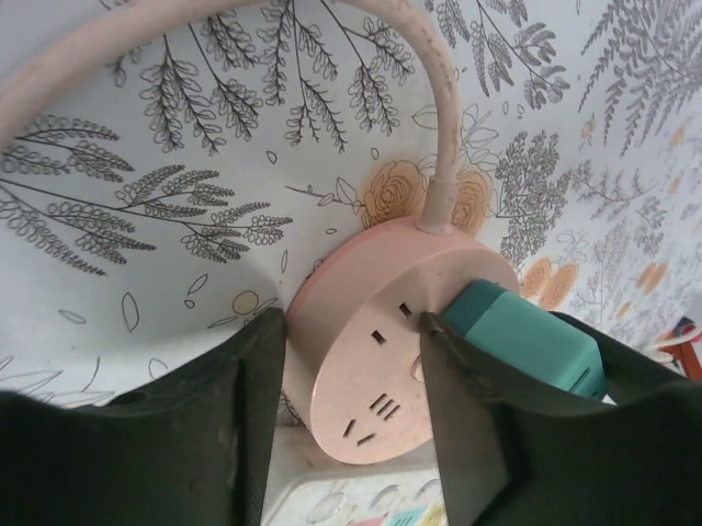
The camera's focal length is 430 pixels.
the pink round socket seen at 362,395 z-depth = 15.3 centimetres
the point at 610,450 z-depth = 4.2 centimetres
the point at 185,136 z-depth = 10.6 centimetres
the point at 117,307 z-depth = 11.7 centimetres
the point at 294,191 z-depth = 13.2 centimetres
the point at 105,310 z-depth = 11.5 centimetres
